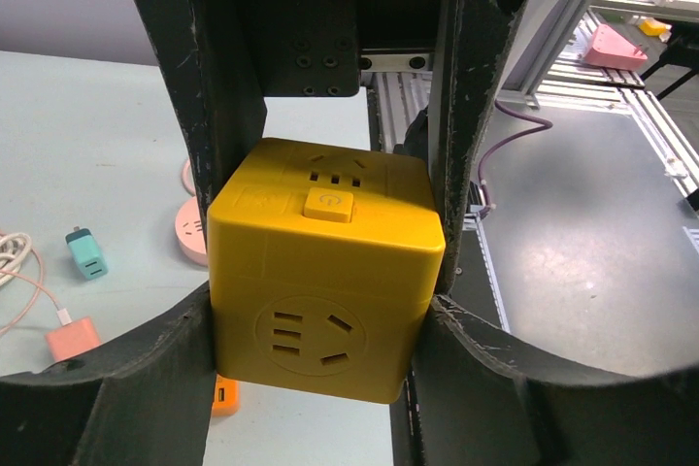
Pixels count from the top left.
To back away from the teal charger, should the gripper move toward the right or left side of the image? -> right
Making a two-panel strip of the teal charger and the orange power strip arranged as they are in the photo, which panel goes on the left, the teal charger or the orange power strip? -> the teal charger
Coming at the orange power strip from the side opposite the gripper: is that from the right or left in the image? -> left
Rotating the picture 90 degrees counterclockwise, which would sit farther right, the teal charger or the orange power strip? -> the orange power strip
